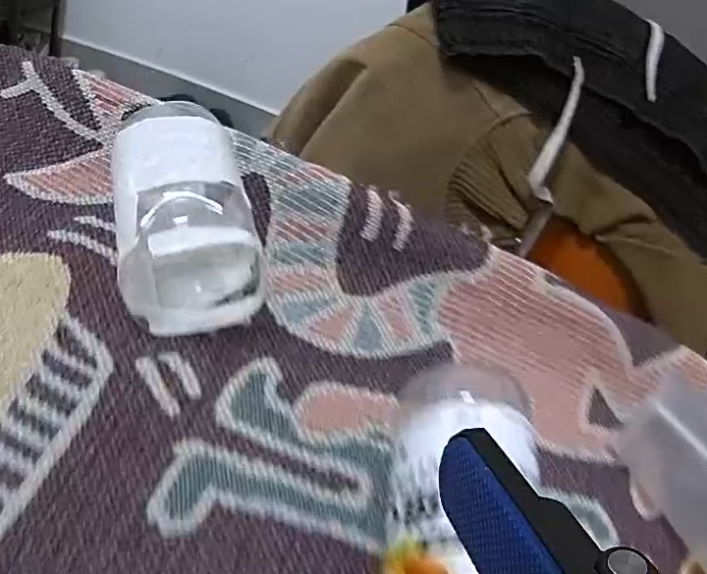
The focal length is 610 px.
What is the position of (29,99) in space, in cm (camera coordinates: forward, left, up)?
(31.4, 19.1, 11.5)

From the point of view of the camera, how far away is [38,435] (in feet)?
0.70

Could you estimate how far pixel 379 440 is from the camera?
0.28 metres

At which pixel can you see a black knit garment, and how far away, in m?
(609,80), 0.505 m

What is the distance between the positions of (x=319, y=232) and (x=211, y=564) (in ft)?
0.62

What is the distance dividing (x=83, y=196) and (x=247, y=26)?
1.42 metres

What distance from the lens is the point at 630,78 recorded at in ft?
1.65

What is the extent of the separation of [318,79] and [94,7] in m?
1.40

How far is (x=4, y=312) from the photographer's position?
0.24 m

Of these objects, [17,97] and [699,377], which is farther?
[699,377]

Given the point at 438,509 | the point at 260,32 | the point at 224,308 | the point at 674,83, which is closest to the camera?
the point at 438,509

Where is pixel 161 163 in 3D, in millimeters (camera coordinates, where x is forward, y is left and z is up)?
(255, 84, 55)

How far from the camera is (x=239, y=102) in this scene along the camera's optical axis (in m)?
1.71

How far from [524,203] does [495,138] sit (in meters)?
0.07

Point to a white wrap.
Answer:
(174, 152)

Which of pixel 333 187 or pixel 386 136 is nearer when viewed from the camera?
pixel 333 187

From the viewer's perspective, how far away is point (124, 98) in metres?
0.32

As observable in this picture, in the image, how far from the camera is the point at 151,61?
1.66 metres

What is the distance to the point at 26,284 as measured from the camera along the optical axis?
25.7 centimetres
